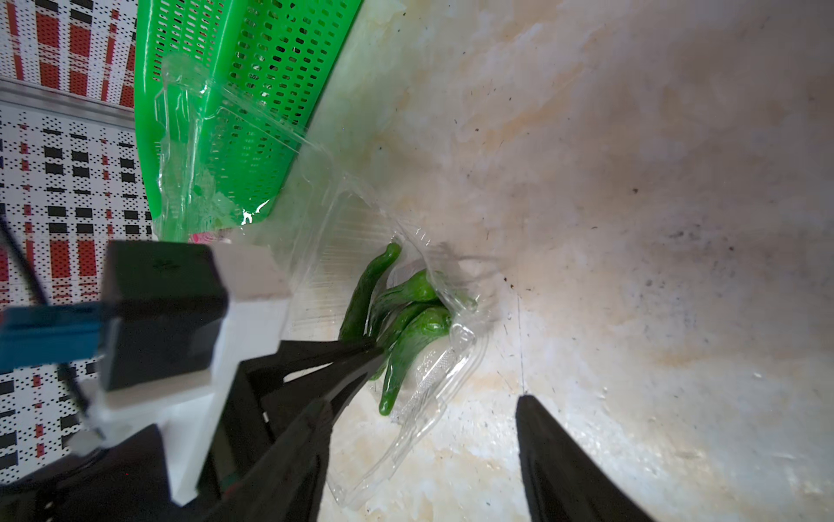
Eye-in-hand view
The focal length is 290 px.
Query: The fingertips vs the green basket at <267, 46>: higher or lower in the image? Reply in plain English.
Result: The fingertips are lower in the image.
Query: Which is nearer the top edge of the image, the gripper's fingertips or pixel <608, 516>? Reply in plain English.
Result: The gripper's fingertips are closer to the top edge than pixel <608, 516>.
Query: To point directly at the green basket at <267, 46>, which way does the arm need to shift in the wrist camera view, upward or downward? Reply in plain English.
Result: To line up on the green basket at <267, 46>, the camera view shows the gripper should go up.
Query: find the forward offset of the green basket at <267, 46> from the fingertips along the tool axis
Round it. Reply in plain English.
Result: Depth-wise, along the approach, the green basket at <267, 46> lies in front of the fingers by 0.19 meters.
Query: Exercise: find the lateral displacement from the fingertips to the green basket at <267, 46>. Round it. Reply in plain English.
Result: Centering the tool tip on the green basket at <267, 46> calls for a sideways translation of 0.11 meters to the left.
